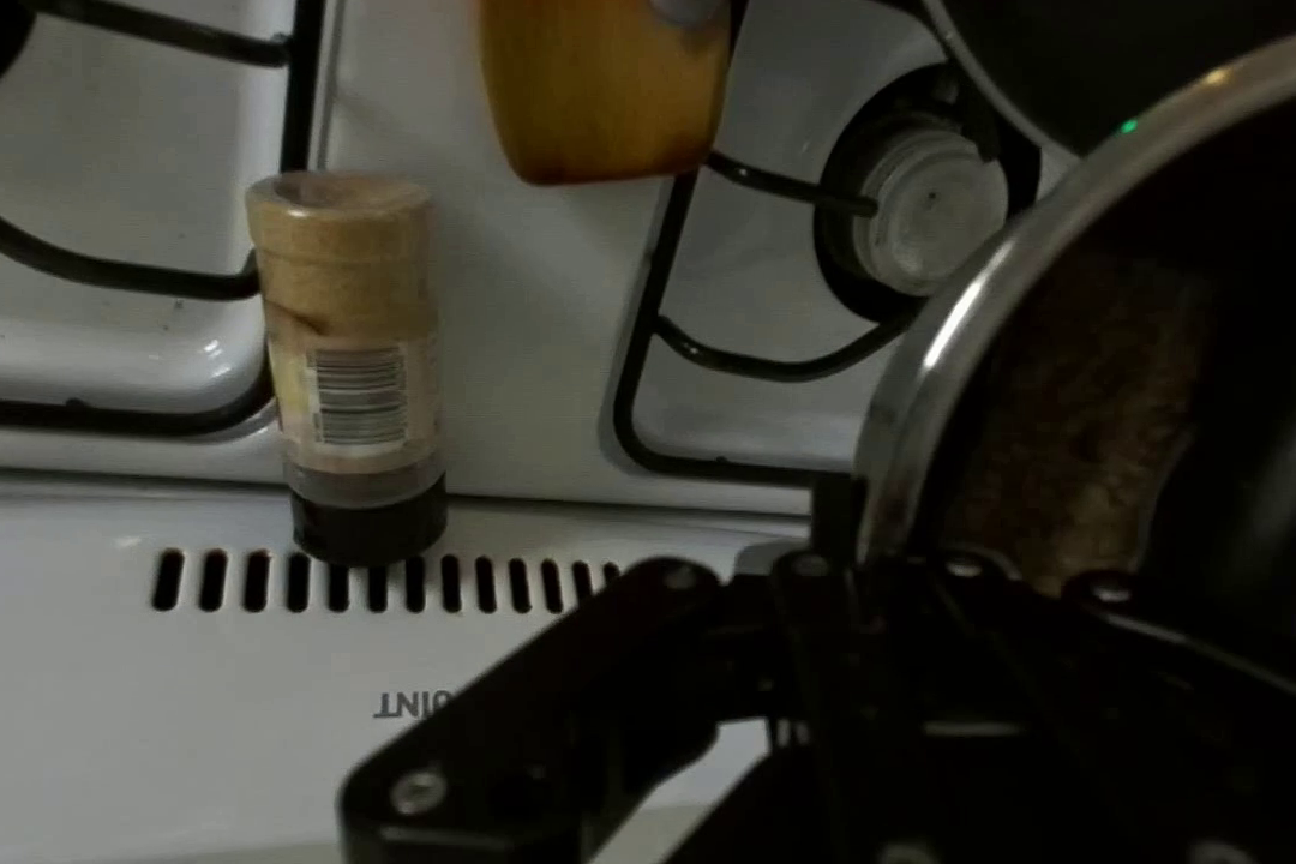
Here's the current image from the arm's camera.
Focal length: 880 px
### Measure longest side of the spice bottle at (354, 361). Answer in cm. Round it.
11

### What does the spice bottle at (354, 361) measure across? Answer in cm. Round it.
4

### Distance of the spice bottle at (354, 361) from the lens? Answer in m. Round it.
0.22

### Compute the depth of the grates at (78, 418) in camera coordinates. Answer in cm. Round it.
25

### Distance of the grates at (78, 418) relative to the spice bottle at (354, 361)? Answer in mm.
94

